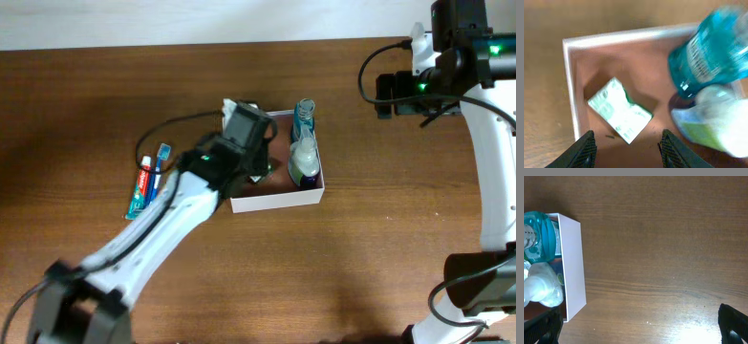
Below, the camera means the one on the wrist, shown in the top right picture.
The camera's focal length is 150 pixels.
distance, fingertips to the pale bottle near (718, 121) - 4in.
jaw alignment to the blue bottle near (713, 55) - 4in right; 1in up.
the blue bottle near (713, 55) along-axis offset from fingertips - 3in.
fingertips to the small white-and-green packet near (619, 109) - 5in.
